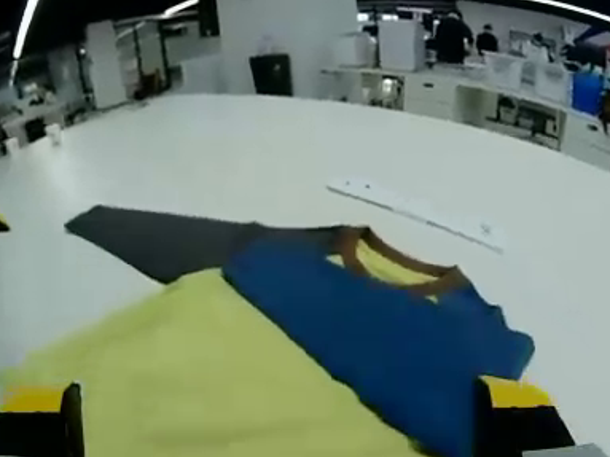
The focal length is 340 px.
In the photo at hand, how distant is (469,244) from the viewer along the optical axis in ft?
1.288

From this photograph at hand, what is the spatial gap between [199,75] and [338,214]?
77.16 inches

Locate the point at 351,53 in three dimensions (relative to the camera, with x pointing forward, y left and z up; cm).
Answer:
(238.6, -38.6, 137.5)

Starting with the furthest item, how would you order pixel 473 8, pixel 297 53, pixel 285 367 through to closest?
1. pixel 473 8
2. pixel 297 53
3. pixel 285 367

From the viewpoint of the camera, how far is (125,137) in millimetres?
998

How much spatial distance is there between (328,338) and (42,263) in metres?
0.428

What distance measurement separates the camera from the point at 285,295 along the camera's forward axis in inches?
12.70

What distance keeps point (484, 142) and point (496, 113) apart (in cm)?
411.7

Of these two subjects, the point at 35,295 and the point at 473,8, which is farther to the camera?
the point at 473,8

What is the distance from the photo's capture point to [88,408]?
0.204m

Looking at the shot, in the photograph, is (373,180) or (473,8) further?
(473,8)

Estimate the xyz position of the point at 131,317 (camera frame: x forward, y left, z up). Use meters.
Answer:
(0.299, 0.173, -0.090)

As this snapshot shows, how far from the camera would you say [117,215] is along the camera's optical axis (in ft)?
1.640

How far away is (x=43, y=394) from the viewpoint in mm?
70

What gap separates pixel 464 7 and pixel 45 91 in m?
7.527

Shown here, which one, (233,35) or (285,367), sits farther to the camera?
(233,35)

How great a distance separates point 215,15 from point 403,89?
2384 millimetres

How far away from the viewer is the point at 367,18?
4792mm

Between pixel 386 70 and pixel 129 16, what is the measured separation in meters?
4.531

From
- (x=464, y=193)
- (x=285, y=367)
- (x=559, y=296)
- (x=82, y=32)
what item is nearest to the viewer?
(x=285, y=367)

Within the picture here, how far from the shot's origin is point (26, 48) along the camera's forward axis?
3.374m

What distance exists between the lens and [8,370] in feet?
0.731

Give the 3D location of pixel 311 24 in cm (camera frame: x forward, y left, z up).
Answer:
(270.5, -9.6, 187.8)
